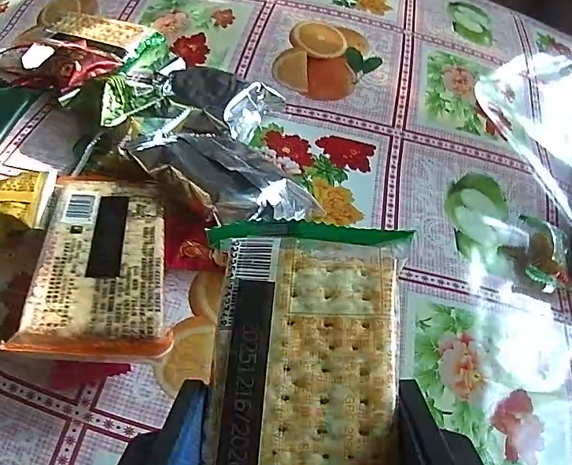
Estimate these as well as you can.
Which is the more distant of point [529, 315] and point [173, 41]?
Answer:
point [173, 41]
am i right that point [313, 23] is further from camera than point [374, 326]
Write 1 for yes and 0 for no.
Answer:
1
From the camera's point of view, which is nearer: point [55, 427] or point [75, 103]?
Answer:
Point [55, 427] is in front.
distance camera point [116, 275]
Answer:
Estimated at 0.189 metres.
